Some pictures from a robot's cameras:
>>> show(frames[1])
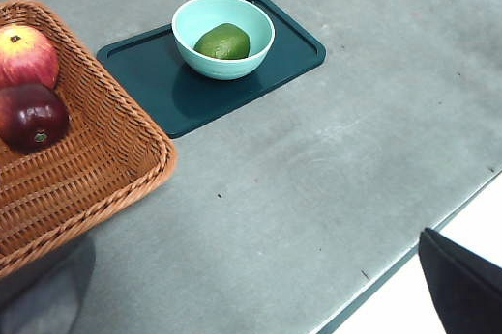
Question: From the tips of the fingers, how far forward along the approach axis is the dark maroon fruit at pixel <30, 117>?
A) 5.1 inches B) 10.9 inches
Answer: B

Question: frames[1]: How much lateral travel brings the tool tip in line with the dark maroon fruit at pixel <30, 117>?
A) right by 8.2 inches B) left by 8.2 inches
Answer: B

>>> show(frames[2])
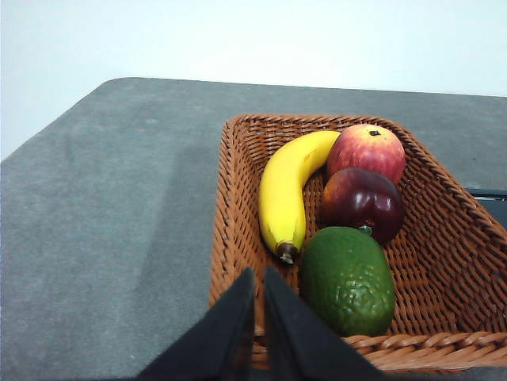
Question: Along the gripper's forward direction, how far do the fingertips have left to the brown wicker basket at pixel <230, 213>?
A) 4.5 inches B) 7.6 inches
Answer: A

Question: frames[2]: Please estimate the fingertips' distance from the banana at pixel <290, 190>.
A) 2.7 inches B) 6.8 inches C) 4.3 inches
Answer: B

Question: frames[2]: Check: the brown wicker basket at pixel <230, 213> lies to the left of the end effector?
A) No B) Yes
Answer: B

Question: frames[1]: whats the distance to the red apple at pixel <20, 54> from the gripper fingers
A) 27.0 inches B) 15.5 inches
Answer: B

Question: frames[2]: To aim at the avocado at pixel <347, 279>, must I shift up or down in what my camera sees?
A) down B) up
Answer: A

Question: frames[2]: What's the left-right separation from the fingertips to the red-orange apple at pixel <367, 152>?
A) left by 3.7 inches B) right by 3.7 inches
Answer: B

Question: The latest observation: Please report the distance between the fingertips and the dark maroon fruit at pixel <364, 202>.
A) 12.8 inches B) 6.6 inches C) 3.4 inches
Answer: B

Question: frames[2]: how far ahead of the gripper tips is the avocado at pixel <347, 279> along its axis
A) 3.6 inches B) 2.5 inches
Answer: B

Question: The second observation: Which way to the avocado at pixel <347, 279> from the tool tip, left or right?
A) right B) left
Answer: A

